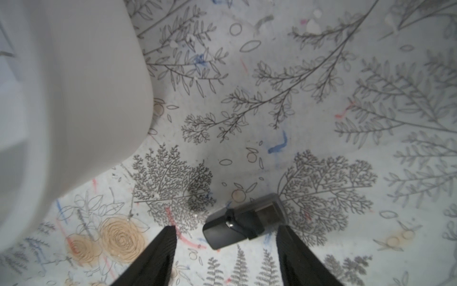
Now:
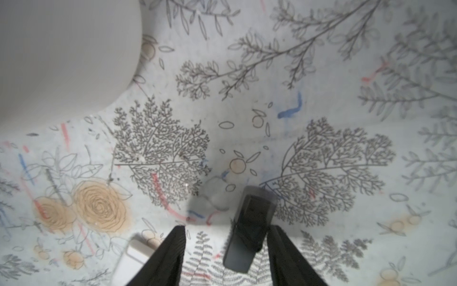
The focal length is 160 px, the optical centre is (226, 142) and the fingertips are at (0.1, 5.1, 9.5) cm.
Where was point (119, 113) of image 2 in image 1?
[136, 159]
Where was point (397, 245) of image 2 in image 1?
[397, 261]
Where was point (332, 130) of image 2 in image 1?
[316, 160]
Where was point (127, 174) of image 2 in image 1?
[144, 209]
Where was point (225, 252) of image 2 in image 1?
[235, 276]
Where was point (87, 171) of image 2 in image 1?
[111, 209]
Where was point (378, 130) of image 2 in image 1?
[357, 156]
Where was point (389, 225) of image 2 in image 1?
[385, 241]
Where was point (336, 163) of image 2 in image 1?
[325, 188]
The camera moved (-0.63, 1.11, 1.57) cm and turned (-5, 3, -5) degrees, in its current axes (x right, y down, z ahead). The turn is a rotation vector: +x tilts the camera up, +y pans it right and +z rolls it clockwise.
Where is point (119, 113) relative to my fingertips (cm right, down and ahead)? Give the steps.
Same point in image 1: (136, 159)
Lens distortion: small, but non-square pixels can throw off triangulation
Depth ≈ 9.0 cm
Right of the camera = (x - centre x) * depth / focal length = (119 - 226) * 9.0 / 160 = -6.0 cm
Down from the camera = (y - centre y) * depth / focal length = (113 - 142) * 9.0 / 160 = -1.6 cm
From the fingertips = (right, down, depth) - fingertips = (-6.0, -1.6, 9.0) - (0.1, 5.1, 9.5) = (-6.1, -6.7, -0.5) cm
Between the fingers? no
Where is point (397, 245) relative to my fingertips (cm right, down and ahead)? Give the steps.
Same point in image 1: (397, 261)
Lens distortion: small
With the camera's turn undone = (397, 261) rotated by (5, -3, 5) degrees = (362, 248)
Disparity in x = 362 - 397 = -35 px
Pixels from centre = 362 - 226 = 136 px
Depth = (focal length * move right - pixels from centre * move ahead) / disparity = (160 * (-0.63) - 136 * 1.57) / (-35) = (-100.8 - 213.52) / (-35) = -314.32 / (-35) = 9.0 cm
Right of the camera ≈ 9.6 cm
Down from the camera ≈ 5.4 cm
From the fingertips = (right, down, depth) - fingertips = (9.6, 5.4, 9.0) - (0.1, 5.1, 9.5) = (9.5, 0.3, -0.5) cm
Between the fingers? no
